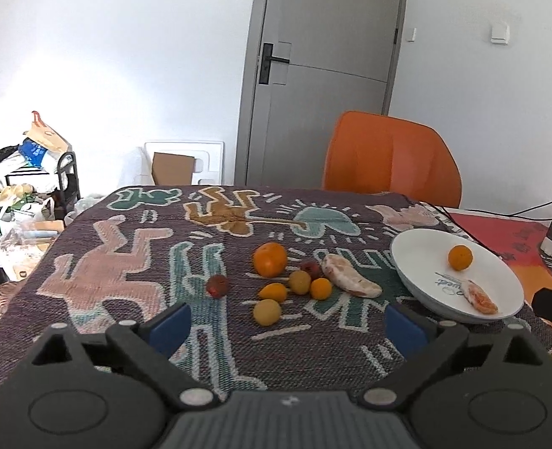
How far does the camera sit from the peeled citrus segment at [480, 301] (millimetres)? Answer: About 327 mm
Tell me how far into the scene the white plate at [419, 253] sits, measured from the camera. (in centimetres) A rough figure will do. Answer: About 42 cm
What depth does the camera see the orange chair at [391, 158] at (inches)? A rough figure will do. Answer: About 36 in
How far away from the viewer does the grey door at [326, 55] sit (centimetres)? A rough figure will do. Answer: About 157 cm
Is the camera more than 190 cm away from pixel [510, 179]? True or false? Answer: False
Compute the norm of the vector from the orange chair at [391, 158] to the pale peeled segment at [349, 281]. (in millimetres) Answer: About 678 mm
